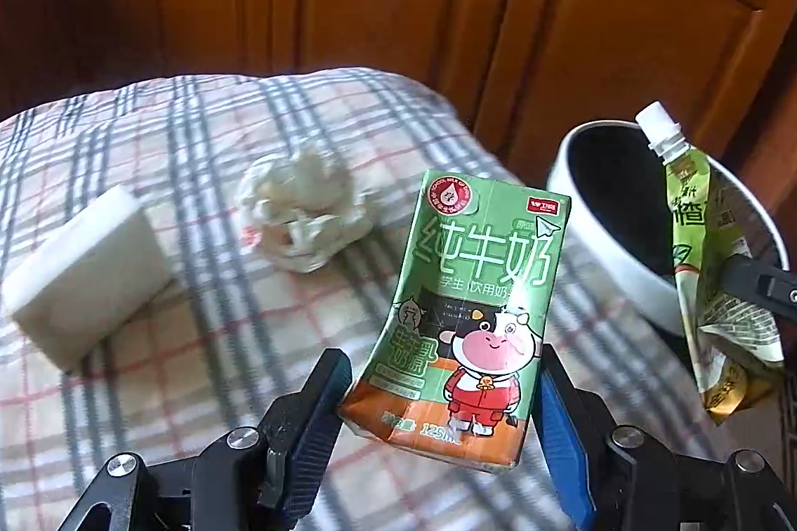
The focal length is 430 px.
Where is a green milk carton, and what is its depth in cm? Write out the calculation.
Position in the image: (477, 305)
Endpoints: (393, 302), (543, 337)
Apparent size = sqrt((543 - 393)^2 + (337 - 302)^2) = 154 px
Real size: about 4.1 cm
Distance = focal length * real size / apparent size = 430 * 4.1 / 154 = 11.4 cm
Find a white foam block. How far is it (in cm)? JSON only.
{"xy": [87, 277], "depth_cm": 13.8}
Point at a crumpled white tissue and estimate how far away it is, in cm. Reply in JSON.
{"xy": [305, 211], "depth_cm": 19.6}
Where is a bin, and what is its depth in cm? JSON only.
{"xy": [603, 235], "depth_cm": 23.2}
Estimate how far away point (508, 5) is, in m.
0.62
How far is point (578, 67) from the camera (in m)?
0.65
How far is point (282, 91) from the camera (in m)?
0.31
